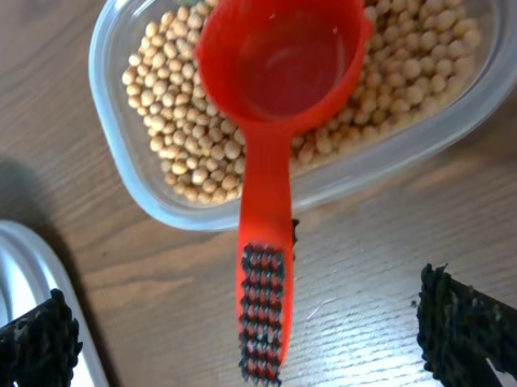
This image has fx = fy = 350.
Input: Please give the three-axis offset from the jaws to the bowl at pixel <509, 17>.
Output: right 8.1 cm / up 7.5 cm / forward 4.4 cm
Input: Please give the three-axis offset from the jaws to the red plastic scoop.
Output: right 1.9 cm / up 6.3 cm / forward 8.9 cm
